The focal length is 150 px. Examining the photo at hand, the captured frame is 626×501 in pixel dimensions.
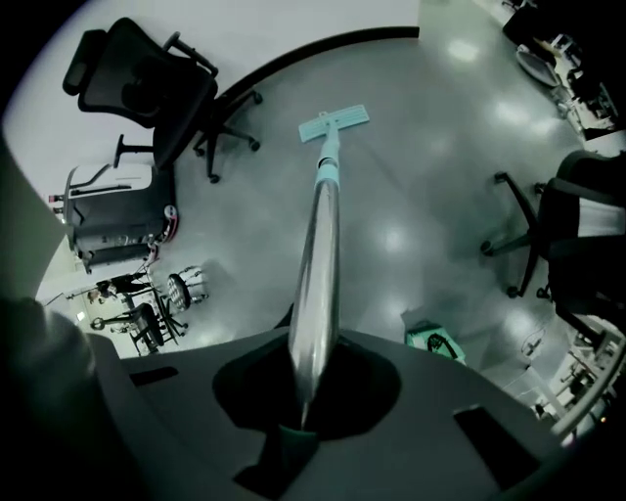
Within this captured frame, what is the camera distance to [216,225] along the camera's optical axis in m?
0.98

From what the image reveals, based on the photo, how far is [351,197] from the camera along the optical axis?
67.3 cm

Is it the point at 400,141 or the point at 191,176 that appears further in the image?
the point at 191,176

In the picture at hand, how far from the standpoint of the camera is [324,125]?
0.62 m

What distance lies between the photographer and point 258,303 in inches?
38.01

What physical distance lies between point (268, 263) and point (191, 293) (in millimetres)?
1149

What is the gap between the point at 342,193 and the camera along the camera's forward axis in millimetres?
683

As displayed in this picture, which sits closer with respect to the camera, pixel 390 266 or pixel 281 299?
pixel 390 266

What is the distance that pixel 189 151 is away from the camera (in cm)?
99.1

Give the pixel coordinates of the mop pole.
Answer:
(317, 265)

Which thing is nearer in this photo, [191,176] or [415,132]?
[415,132]

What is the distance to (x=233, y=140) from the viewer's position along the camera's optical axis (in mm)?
826

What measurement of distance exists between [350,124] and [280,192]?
513 mm

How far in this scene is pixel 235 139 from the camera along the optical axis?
2.691 feet

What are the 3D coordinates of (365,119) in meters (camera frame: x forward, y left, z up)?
(0.563, -0.257, 0.659)

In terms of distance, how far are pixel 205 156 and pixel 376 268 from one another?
4.908 feet

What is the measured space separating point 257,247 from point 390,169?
0.84 meters

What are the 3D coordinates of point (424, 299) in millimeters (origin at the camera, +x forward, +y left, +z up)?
(636, -566, -240)
